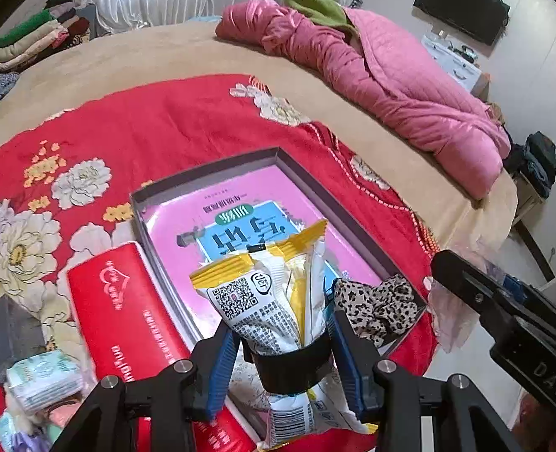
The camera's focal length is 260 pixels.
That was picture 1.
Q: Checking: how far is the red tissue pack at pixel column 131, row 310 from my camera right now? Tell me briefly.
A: That's 143 millimeters.
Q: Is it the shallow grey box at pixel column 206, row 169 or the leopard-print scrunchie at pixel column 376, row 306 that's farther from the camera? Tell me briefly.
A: The shallow grey box is the farther one.
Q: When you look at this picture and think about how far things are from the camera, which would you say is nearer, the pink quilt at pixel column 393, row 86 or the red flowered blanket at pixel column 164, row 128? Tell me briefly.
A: The red flowered blanket is in front.
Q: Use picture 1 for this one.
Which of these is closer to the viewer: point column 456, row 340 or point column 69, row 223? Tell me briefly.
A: Looks like point column 456, row 340.
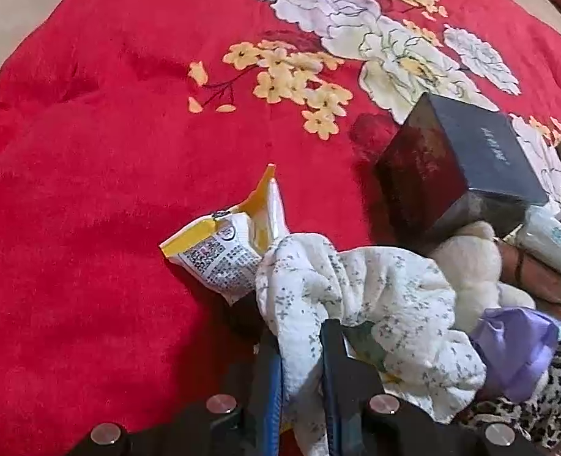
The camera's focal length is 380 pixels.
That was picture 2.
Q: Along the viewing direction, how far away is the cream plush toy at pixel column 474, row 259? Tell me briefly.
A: About 179 millimeters.
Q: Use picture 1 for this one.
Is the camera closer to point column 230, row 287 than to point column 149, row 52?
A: yes
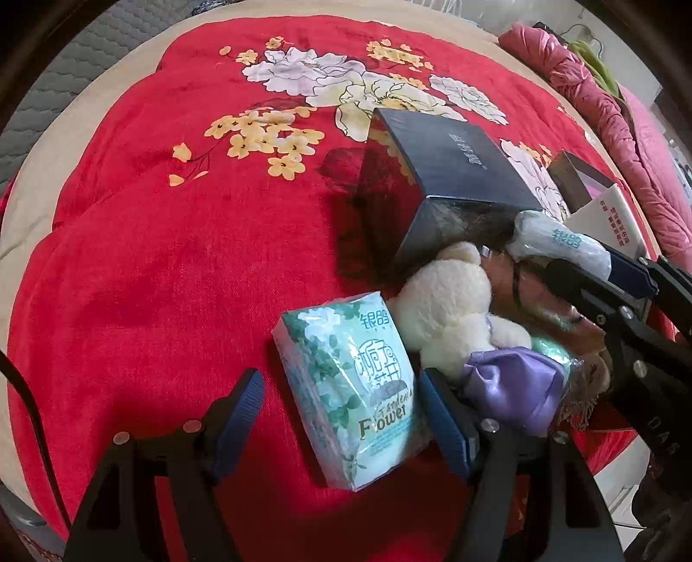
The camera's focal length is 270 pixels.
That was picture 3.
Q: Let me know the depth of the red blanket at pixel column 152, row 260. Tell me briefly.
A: Roughly 119 millimeters.
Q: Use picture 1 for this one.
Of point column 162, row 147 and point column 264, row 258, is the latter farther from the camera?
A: no
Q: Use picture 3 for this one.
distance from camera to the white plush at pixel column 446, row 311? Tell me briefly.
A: 104 millimeters, roughly.
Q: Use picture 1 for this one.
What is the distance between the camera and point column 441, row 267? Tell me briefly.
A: 118 millimeters, roughly.
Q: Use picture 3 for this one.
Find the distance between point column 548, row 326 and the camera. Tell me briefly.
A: Point column 548, row 326 sits about 105 millimeters away.
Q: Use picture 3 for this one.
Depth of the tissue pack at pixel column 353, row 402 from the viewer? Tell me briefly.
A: 94 millimeters, roughly.
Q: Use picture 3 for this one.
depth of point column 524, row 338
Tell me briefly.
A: Roughly 93 millimeters.
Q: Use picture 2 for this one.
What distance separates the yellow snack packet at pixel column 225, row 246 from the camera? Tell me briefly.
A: It's about 160 millimeters away.
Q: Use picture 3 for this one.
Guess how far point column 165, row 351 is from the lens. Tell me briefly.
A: Close to 108 millimeters.
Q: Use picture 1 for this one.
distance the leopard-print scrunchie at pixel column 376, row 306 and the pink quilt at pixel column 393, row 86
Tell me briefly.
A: They're about 609 millimeters apart.
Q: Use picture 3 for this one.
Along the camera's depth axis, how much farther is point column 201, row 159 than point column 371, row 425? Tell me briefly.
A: Point column 201, row 159 sits 56 millimeters further back.
